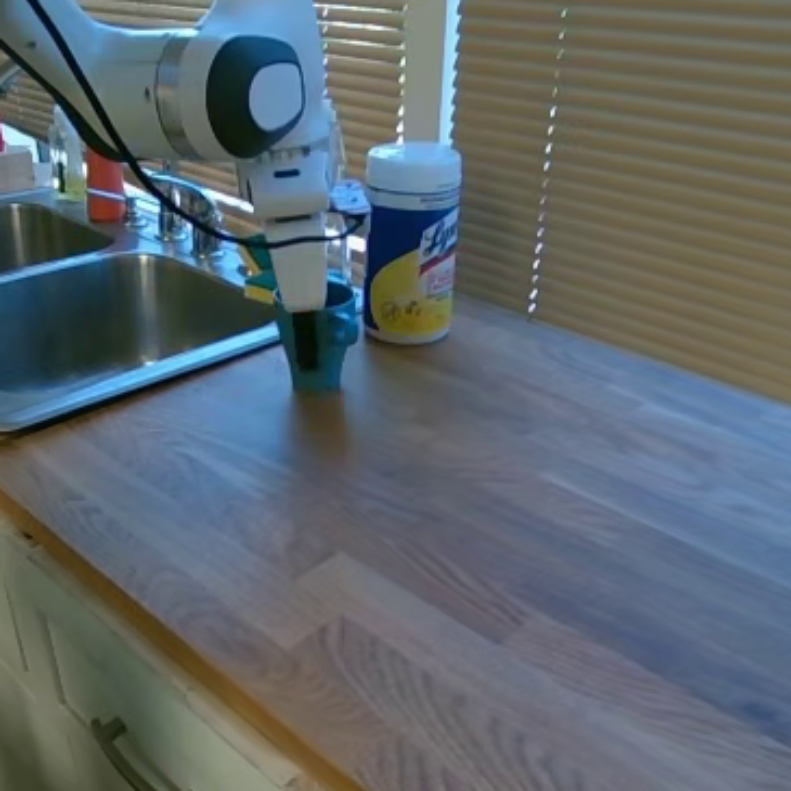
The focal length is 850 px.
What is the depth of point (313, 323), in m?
0.808
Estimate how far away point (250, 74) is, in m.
0.603
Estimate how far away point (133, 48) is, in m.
0.629
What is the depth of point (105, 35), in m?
0.641
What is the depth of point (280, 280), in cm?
70.7
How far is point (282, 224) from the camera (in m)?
0.699
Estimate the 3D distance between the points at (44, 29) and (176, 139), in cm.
11.1
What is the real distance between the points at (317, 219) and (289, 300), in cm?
6.9
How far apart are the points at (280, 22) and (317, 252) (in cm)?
17.2
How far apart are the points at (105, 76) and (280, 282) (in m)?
0.200
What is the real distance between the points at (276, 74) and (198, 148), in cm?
7.8
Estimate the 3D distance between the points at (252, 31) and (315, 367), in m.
0.314
